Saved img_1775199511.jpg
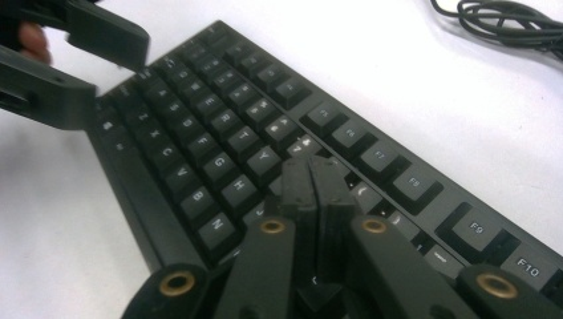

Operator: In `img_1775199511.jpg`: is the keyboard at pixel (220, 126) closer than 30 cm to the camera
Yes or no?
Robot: Yes
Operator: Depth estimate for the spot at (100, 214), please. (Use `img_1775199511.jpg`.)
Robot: 17.1 cm
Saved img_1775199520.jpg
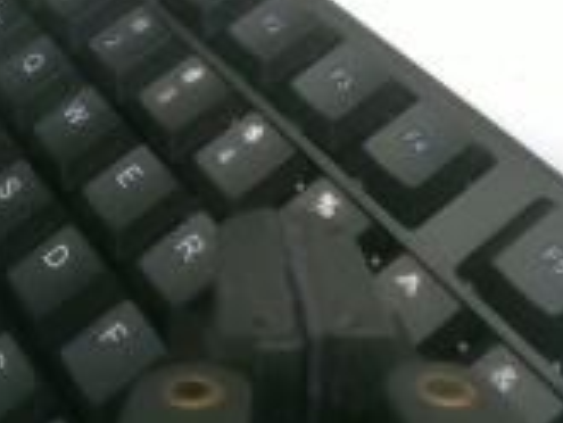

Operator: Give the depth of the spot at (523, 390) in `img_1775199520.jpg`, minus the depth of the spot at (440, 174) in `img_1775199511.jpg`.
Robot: -2.2 cm
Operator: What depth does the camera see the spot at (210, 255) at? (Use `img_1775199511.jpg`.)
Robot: 12.7 cm
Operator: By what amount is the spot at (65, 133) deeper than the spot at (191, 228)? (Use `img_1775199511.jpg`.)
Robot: 7.8 cm
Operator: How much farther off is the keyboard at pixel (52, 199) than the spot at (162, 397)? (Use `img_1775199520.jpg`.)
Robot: 6.7 cm
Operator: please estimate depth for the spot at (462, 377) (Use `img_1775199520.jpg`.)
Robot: 7.1 cm
